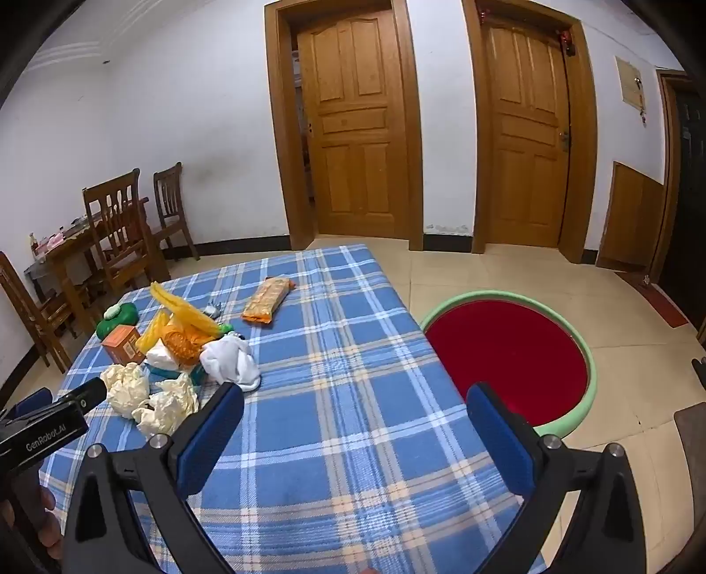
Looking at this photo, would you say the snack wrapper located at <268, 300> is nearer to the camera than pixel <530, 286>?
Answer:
yes
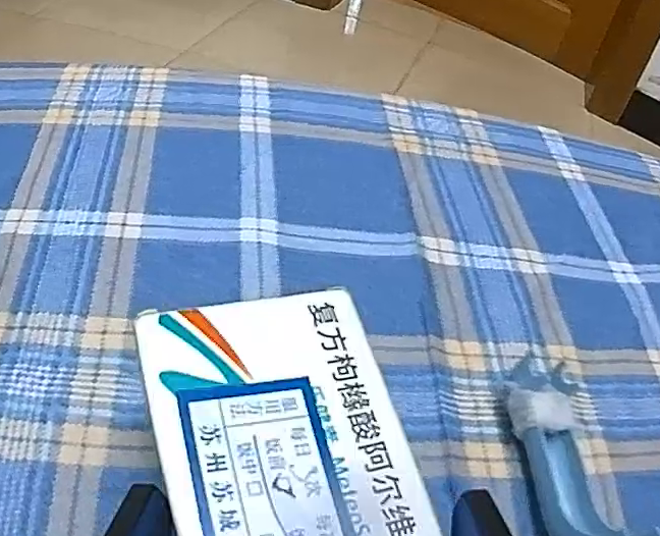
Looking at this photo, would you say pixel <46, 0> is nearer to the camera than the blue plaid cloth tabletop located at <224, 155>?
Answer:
no
